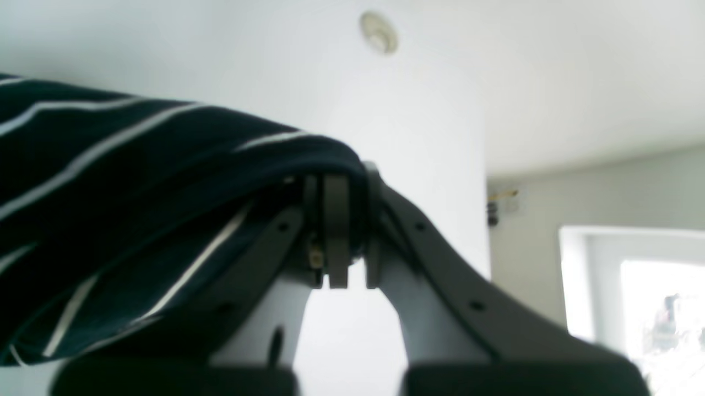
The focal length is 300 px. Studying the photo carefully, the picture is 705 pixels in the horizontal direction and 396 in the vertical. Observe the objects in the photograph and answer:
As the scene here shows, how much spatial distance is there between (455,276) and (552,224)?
173.1cm

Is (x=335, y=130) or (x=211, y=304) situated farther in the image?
(x=335, y=130)

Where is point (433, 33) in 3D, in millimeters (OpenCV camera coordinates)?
(129, -264, 482)

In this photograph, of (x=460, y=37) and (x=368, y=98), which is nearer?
(x=368, y=98)

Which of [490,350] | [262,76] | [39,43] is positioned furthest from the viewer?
[262,76]

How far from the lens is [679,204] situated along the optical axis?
1201 millimetres

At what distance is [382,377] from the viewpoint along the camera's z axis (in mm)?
319

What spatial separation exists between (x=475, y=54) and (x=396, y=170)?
0.32 metres

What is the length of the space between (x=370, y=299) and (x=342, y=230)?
254 mm

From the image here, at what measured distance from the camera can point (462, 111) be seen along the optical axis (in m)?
0.49

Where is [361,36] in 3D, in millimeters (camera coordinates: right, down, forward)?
(10, -210, 388)

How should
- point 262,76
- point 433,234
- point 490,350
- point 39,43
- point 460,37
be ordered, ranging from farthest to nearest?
point 460,37, point 262,76, point 39,43, point 433,234, point 490,350

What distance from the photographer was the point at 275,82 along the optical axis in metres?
0.31

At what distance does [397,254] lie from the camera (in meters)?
0.08

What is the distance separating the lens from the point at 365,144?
36.1 cm

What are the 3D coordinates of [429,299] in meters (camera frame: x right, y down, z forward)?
(0.017, 0.022, 0.066)

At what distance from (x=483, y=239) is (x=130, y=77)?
0.47m

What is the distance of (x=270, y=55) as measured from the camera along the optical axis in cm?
31.1

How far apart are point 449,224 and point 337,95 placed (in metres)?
0.23

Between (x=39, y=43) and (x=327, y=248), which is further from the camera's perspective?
(x=39, y=43)

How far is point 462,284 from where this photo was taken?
0.06m

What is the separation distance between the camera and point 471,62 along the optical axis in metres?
0.53

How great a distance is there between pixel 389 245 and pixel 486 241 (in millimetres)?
434
